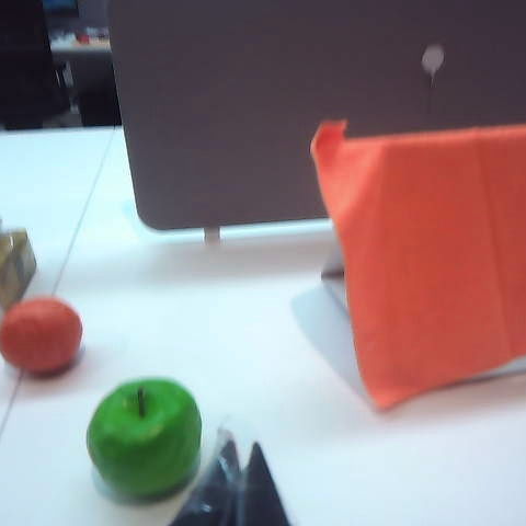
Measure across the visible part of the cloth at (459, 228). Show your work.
Actual size ≈ 22.8 cm
Opposite edges: (459, 131), (460, 382)
Size in the image = √((460 − 459)² + (382 − 131)²) = 251 px
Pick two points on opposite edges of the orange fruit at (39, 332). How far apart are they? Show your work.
Actual size ≈ 7.4 cm
Opposite edges: (39, 297), (39, 376)
Size in the image = 376 − 297 = 79 px
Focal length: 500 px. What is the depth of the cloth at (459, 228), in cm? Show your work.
Distance from the camera = focal length × actual size ÷ size in the image = 500 × 22.8 ÷ 251 = 45.4 cm
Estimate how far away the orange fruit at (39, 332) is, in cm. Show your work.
Distance from the camera = focal length × actual size ÷ size in the image = 500 × 7.4 ÷ 79 = 46.8 cm
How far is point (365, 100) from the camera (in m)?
0.68
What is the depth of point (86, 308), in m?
0.58
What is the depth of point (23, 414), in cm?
43.8
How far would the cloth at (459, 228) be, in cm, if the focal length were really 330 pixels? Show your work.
Distance from the camera = focal length × actual size ÷ size in the image = 330 × 22.8 ÷ 251 = 30.0 cm
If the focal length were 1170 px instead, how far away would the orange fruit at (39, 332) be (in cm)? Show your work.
Distance from the camera = focal length × actual size ÷ size in the image = 1170 × 7.4 ÷ 79 = 109.6 cm
